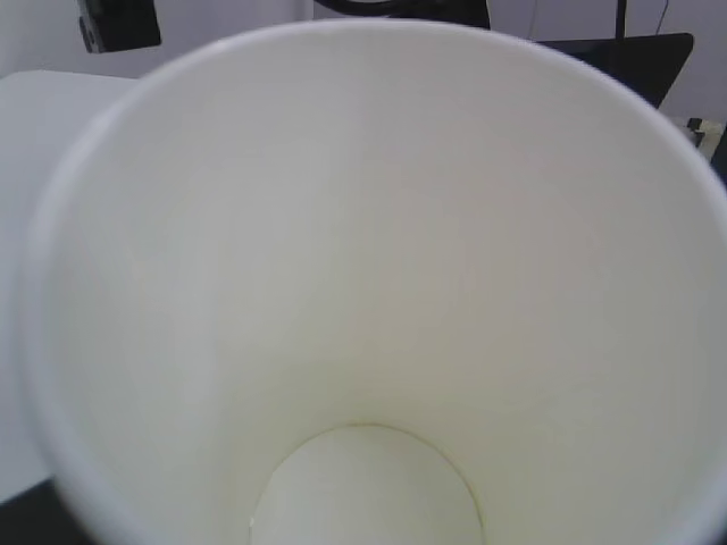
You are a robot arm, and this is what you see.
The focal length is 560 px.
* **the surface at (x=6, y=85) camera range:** 0.60 m
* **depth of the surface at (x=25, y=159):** 0.48 m
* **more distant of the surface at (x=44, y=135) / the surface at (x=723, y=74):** the surface at (x=723, y=74)
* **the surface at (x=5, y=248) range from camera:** 0.38 m
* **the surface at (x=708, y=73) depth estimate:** 1.89 m
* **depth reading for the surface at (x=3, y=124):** 0.53 m
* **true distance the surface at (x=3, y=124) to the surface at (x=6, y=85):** 0.10 m
